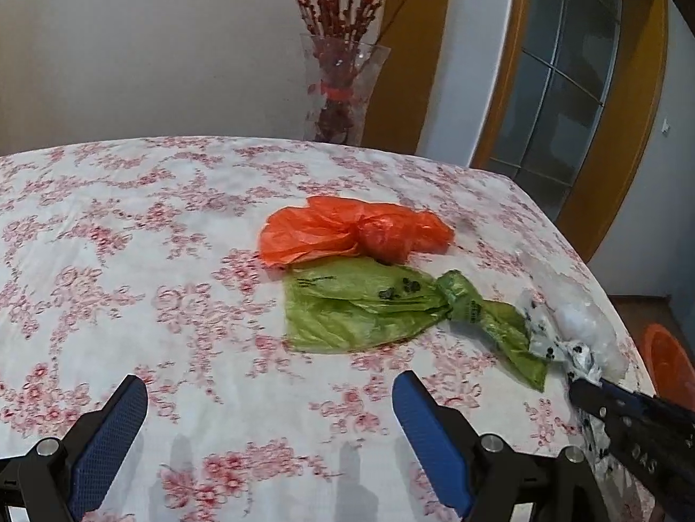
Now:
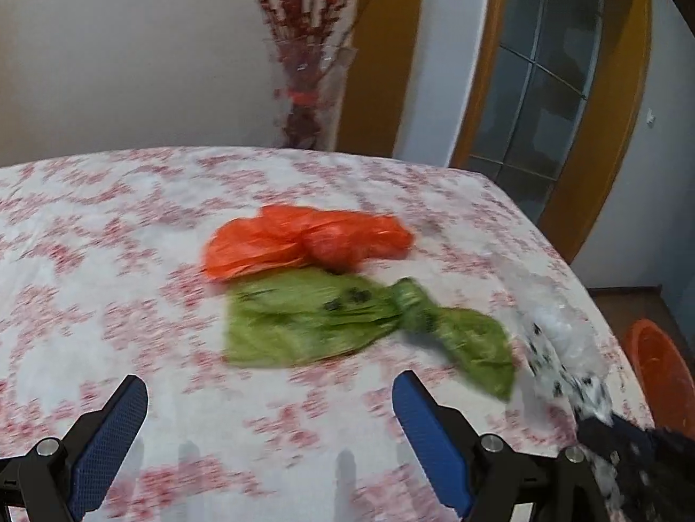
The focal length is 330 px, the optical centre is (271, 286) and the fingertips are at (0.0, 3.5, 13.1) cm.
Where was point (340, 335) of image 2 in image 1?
[394, 323]
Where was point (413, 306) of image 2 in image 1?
[461, 297]
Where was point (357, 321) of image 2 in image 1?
[410, 310]
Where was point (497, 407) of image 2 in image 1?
[533, 396]
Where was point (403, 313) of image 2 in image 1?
[451, 303]
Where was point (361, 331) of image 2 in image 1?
[413, 320]
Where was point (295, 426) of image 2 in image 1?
[359, 409]
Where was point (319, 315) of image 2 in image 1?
[375, 303]
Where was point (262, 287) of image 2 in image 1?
[319, 274]
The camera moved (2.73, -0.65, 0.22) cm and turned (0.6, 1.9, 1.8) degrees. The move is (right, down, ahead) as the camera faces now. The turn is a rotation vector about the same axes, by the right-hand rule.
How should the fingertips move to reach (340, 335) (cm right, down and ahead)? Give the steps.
In image 1: (394, 323)
Lens distortion: too large to triangulate
Estimated depth ≈ 17.8 cm
Right of the camera = (x - centre x) × depth / focal length = (340 - 271) × 17.8 / 330 = 3.7 cm
Down from the camera = (y - centre y) × depth / focal length = (335 - 286) × 17.8 / 330 = 2.6 cm
Offset = (right, down, depth) - fingertips = (3.7, 2.6, 17.8) - (0.0, 3.5, 13.1) = (3.7, -0.9, 4.7) cm
Would the fingertips close on that exact spot? no
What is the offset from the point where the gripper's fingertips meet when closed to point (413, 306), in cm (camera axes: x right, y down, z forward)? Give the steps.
In image 1: (461, 297)
Lens distortion: too large to triangulate
Estimated depth ≈ 17.9 cm
Right of the camera ≈ 8.3 cm
Down from the camera ≈ 1.2 cm
Offset = (right, down, depth) - fingertips = (8.3, 1.2, 17.9) - (0.0, 3.5, 13.1) = (8.3, -2.3, 4.8) cm
Would the fingertips close on that exact spot? no
